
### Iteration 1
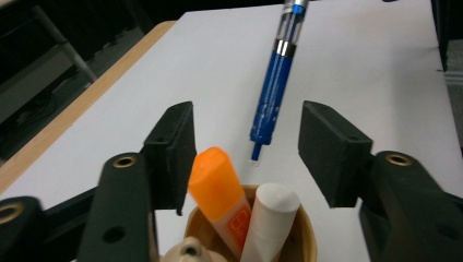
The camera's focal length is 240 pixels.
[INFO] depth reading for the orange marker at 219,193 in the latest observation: 4.8 inches
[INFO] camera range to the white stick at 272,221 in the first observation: 5.0 inches

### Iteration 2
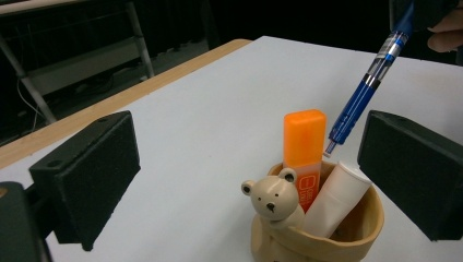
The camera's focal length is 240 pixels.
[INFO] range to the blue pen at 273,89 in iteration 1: 4.4 inches
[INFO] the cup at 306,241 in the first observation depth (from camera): 5.4 inches

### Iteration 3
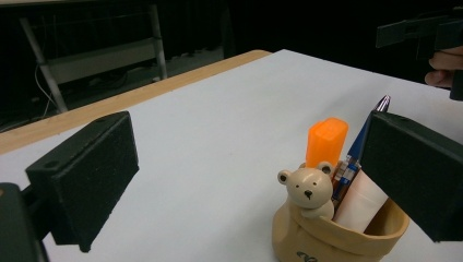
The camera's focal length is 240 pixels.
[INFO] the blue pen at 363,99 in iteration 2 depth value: 6.2 inches
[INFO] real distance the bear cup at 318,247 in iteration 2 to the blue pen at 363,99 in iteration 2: 3.9 inches

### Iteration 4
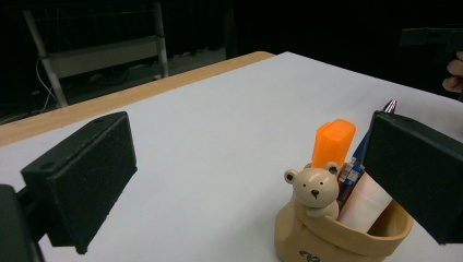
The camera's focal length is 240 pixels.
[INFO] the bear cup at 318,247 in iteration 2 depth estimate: 5.4 inches
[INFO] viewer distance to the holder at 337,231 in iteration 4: 6.0 inches
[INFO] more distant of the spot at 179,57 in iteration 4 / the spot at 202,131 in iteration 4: the spot at 179,57 in iteration 4
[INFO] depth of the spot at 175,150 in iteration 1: 3.1 inches
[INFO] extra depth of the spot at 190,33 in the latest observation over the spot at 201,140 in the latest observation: 82.1 inches
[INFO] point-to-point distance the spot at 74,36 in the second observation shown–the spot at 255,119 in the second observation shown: 75.5 inches
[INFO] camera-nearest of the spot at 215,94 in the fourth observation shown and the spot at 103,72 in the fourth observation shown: the spot at 215,94 in the fourth observation shown
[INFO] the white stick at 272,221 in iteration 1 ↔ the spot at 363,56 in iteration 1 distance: 11.9 inches
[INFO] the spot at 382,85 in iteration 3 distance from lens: 19.9 inches
